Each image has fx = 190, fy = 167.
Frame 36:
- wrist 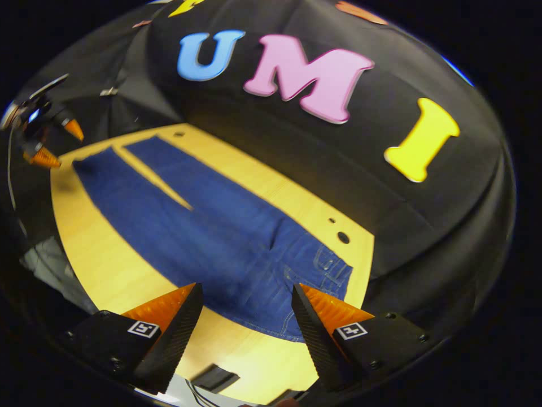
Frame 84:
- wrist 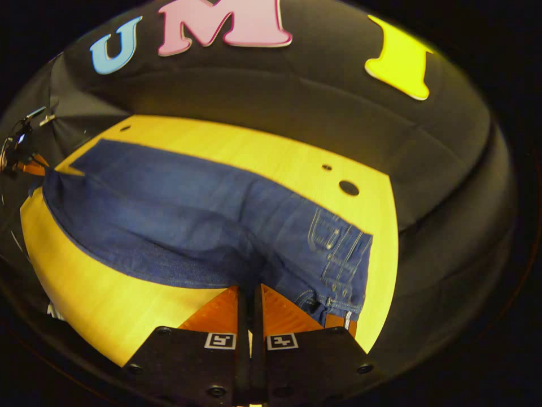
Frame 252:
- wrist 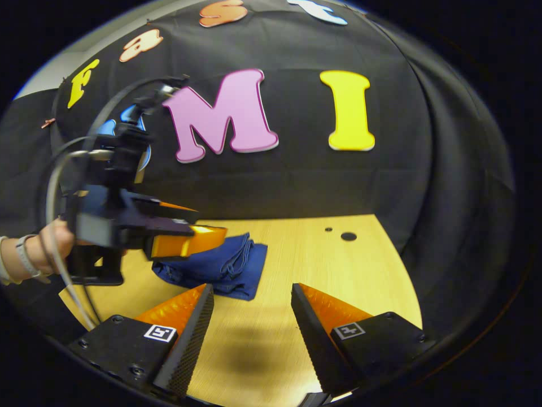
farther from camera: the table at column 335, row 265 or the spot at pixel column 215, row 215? The spot at pixel column 215, row 215
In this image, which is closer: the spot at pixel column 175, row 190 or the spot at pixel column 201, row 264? The spot at pixel column 201, row 264
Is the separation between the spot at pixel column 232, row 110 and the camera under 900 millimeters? Yes
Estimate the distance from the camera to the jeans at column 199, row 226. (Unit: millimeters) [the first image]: Around 392 millimeters
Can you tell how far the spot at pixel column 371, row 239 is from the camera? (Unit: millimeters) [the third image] Around 472 millimeters
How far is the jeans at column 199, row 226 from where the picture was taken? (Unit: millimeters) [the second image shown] Around 259 millimeters
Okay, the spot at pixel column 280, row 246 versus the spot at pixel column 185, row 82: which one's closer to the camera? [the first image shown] The spot at pixel column 280, row 246
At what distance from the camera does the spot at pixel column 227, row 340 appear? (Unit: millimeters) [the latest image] Around 234 millimeters
